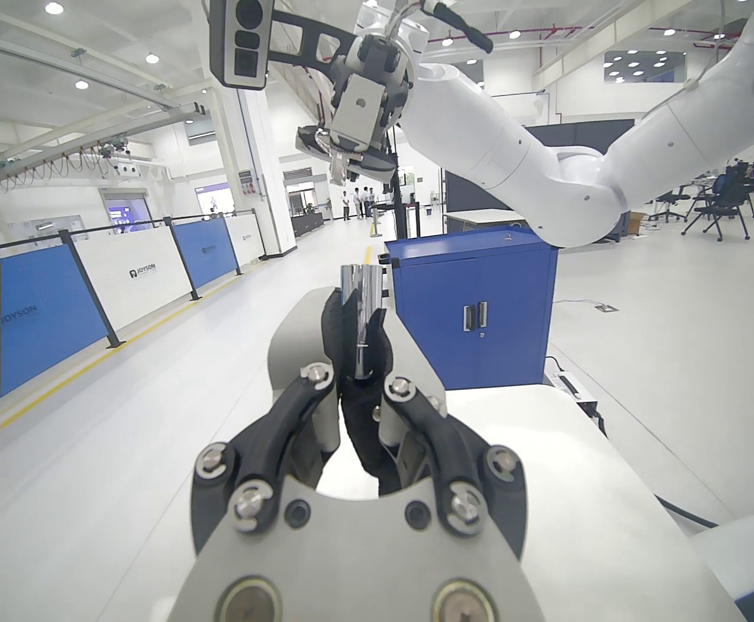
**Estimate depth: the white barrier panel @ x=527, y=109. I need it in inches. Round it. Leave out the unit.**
226

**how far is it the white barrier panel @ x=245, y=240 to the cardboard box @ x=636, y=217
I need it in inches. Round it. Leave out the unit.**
251

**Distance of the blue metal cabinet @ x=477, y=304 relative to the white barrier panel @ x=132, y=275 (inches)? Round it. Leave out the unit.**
143

